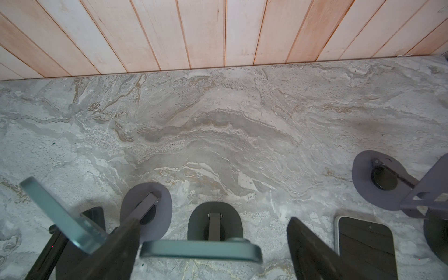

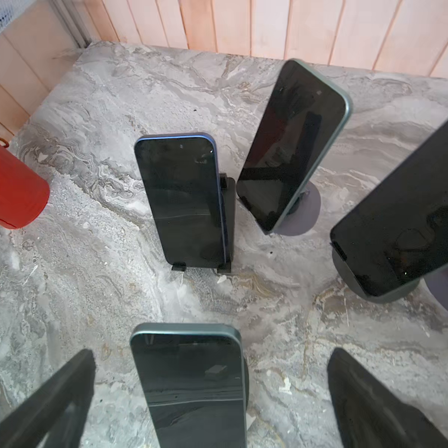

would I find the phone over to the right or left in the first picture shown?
right
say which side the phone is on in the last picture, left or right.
right
